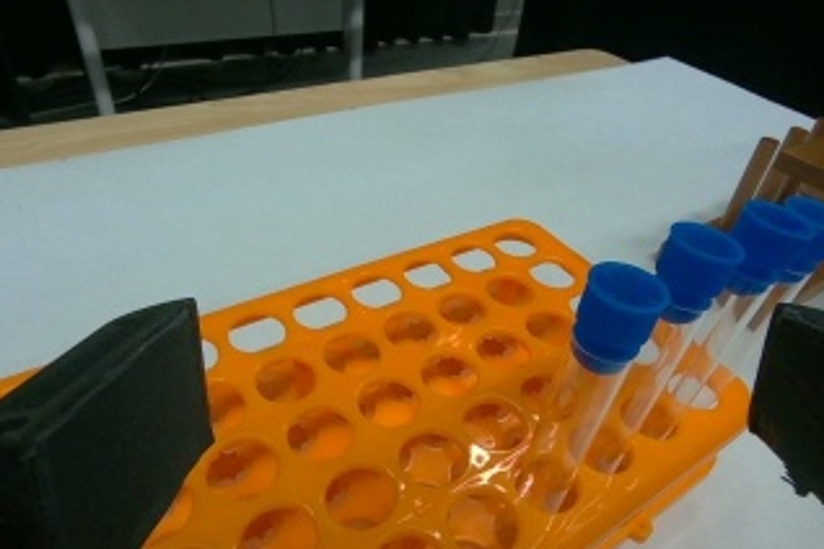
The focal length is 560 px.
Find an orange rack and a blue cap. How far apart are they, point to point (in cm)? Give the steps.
Orange rack: pixel (351, 508), depth ~ 14.7 cm
Blue cap: pixel (625, 296), depth ~ 11.2 cm
Difference in the image plane ~ 8.1 cm
Depth difference = 14.7 - 11.2 = 3.5 cm
Straight-line distance = sqrt(difference in the image plane**2 + depth difference**2) = sqrt(8.1**2 + 3.5**2) = 8.8 cm
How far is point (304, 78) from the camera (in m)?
2.01
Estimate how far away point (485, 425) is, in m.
0.17
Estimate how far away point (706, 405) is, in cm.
17.9
